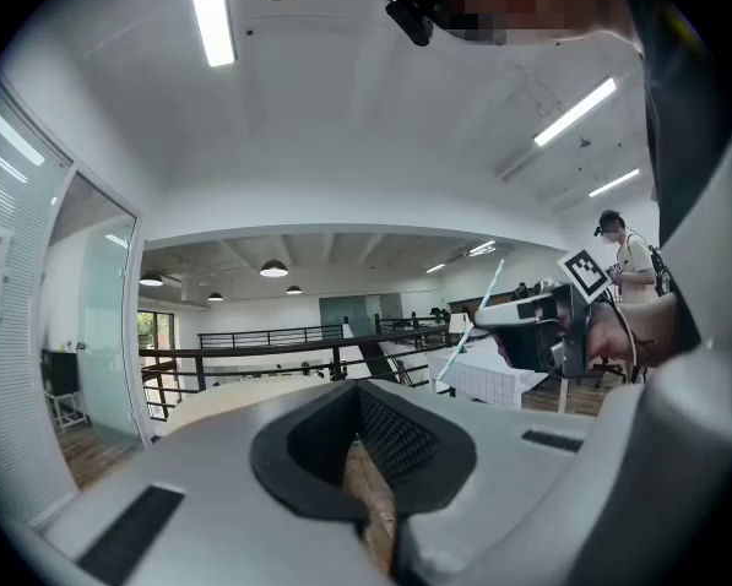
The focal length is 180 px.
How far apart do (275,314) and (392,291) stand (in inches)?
199.42

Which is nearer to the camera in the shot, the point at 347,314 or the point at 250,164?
the point at 250,164

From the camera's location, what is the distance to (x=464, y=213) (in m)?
2.343

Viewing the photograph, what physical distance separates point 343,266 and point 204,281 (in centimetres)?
511.3

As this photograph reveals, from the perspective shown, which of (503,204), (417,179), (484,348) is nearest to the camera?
(484,348)

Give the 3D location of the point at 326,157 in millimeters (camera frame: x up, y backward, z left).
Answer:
(1637, -1895, 457)

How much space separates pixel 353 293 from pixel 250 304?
4223 millimetres

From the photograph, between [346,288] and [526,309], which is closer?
[526,309]

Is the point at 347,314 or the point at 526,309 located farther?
the point at 347,314

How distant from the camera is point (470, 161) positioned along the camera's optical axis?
2.599 meters

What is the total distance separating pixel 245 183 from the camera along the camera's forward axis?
1.613m

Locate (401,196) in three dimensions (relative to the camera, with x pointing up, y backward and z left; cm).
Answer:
(117.4, -208.5, -44.1)

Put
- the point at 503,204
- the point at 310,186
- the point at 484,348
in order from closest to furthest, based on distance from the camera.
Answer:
1. the point at 484,348
2. the point at 310,186
3. the point at 503,204

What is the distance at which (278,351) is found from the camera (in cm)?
153.0

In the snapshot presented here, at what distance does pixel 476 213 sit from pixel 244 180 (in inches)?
121.92

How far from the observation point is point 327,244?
222.19 inches

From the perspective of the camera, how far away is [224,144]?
1.545 m

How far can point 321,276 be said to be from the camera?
7342 millimetres

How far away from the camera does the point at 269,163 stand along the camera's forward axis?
5.586ft

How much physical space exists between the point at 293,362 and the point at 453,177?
7490 mm

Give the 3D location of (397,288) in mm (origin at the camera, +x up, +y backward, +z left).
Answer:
(193, -8174, -1425)

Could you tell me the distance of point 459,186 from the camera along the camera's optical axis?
2418 millimetres

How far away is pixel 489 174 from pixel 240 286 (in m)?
8.248
